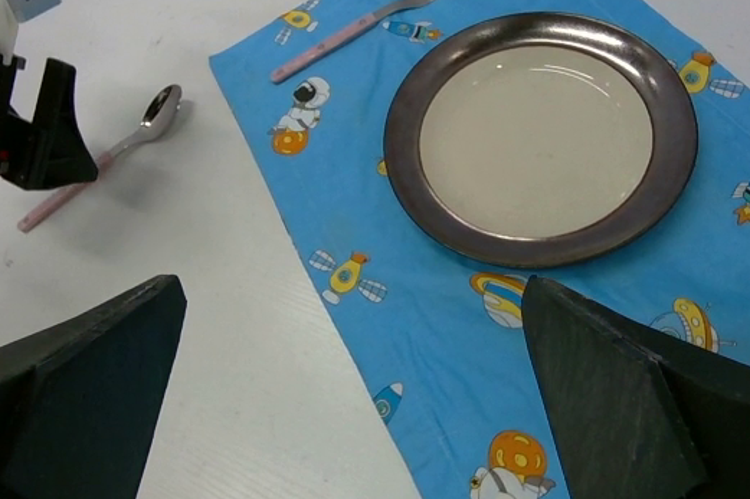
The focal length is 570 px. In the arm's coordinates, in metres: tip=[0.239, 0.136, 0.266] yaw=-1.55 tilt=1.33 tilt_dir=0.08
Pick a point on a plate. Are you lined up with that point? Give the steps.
Plate: at (541, 135)
Where the gripper would land, going straight down: (457, 409)
Error right in the image ≈ 0.083 m
Error up in the image ≈ 0.197 m
Image right, in the arm's axes = (cos(yaw), sin(yaw)) = (cos(-1.55), sin(-1.55)) = (0.021, -1.000)
Image up, in the arm's axes = (-sin(yaw), cos(yaw)) = (1.000, 0.021)
Move = error right × image right + error up × image up = 0.083 × (0.021, -1.000) + 0.197 × (1.000, 0.021) = (0.199, -0.079) m
New position = tip + move = (0.239, 0.136) + (0.199, -0.079) = (0.438, 0.057) m
Length of the move = √(0.199² + (-0.079)²) = 0.214 m
Lined up (within 0.02 m)? 0.214 ≥ 0.02, so no
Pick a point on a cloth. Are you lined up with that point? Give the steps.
Cloth: at (720, 276)
Where the gripper would land, going straight down: (457, 409)
Error right in the image ≈ 0.179 m
Error up in the image ≈ 0.075 m
Image right, in the arm's axes = (cos(yaw), sin(yaw)) = (cos(-1.55), sin(-1.55)) = (0.021, -1.000)
Image up, in the arm's axes = (-sin(yaw), cos(yaw)) = (1.000, 0.021)
Move = error right × image right + error up × image up = 0.179 × (0.021, -1.000) + 0.075 × (1.000, 0.021) = (0.079, -0.177) m
New position = tip + move = (0.239, 0.136) + (0.079, -0.177) = (0.318, -0.041) m
Length of the move = √(0.079² + (-0.177)²) = 0.194 m
Lined up (within 0.02 m)? 0.194 ≥ 0.02, so no
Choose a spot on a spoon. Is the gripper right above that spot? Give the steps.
Spoon: at (157, 121)
Where the gripper would land, going straight down: (457, 409)
Error right in the image ≈ -0.259 m
Error up in the image ≈ 0.269 m
Image right, in the arm's axes = (cos(yaw), sin(yaw)) = (cos(-1.55), sin(-1.55)) = (0.021, -1.000)
Image up, in the arm's axes = (-sin(yaw), cos(yaw)) = (1.000, 0.021)
Move = error right × image right + error up × image up = -0.259 × (0.021, -1.000) + 0.269 × (1.000, 0.021) = (0.264, 0.265) m
New position = tip + move = (0.239, 0.136) + (0.264, 0.265) = (0.503, 0.401) m
Length of the move = √(0.264² + 0.265²) = 0.374 m
Lined up (within 0.02 m)? 0.374 ≥ 0.02, so no
